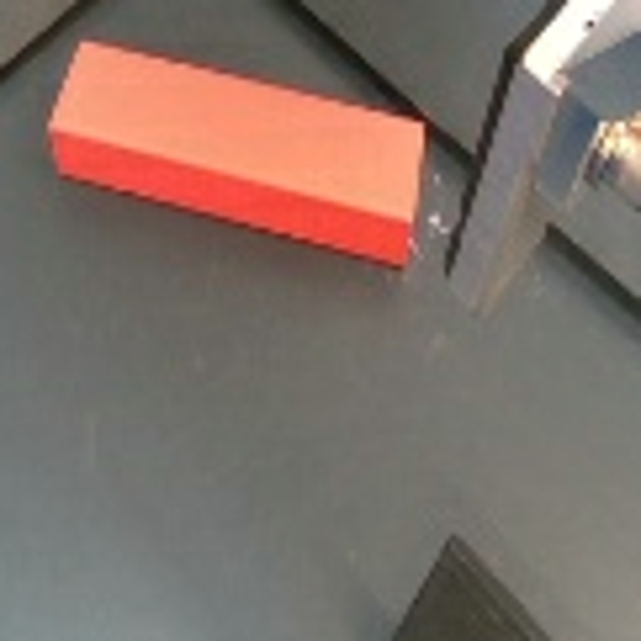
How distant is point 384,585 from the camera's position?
0.293m

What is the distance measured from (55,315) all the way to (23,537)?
0.224 feet

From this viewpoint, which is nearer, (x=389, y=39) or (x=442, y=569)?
(x=442, y=569)

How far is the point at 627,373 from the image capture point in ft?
1.096

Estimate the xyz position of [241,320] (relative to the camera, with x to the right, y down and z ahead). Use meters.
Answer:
(-0.032, 0.000, 0.329)

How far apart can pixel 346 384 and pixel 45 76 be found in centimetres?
17.8

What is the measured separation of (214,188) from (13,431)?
105 mm

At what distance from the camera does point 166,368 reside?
31.7 centimetres

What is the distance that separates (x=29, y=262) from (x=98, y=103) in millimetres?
57

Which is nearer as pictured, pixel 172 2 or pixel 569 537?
pixel 569 537

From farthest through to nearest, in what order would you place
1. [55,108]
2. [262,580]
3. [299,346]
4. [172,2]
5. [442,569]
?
1. [172,2]
2. [55,108]
3. [299,346]
4. [262,580]
5. [442,569]

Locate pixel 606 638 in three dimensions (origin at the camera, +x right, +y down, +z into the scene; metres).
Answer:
(0.094, 0.078, 0.293)

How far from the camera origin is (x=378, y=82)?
383mm

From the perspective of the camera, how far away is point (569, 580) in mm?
300

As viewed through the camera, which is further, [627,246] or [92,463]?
[627,246]

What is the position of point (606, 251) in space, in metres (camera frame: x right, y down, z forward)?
(0.112, -0.021, 0.339)

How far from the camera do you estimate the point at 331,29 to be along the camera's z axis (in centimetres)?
39.1

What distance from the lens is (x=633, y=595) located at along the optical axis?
0.300 m

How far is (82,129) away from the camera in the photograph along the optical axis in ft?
1.074

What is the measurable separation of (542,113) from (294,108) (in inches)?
9.20

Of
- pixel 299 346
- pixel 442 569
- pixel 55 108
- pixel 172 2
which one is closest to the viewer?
pixel 442 569

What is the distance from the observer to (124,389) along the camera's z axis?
31.3 centimetres

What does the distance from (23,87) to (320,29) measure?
0.142 metres
